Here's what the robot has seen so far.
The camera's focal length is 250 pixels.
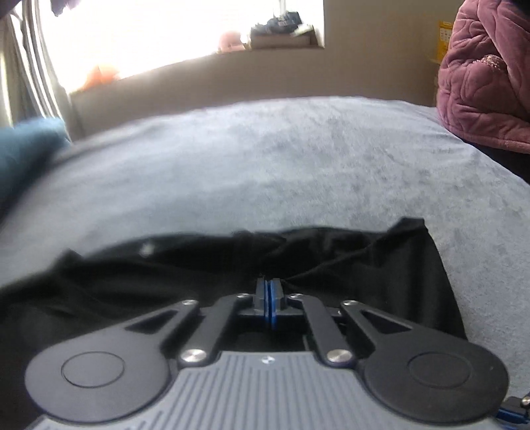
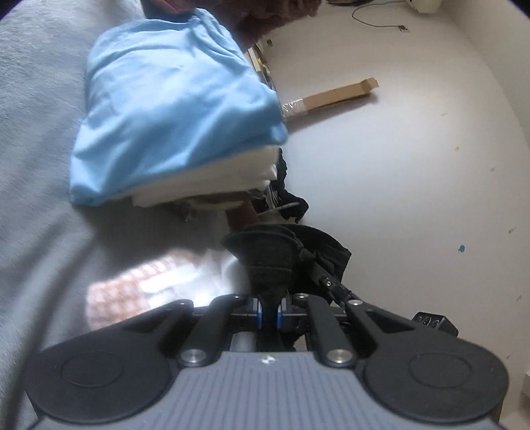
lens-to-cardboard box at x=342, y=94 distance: 132.3 cm.
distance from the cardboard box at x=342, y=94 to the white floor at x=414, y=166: 62.7 cm.
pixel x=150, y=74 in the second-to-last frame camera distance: 102.0 cm.
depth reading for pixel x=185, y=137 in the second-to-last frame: 33.7 cm.
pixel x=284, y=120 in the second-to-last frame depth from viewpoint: 35.7 cm.
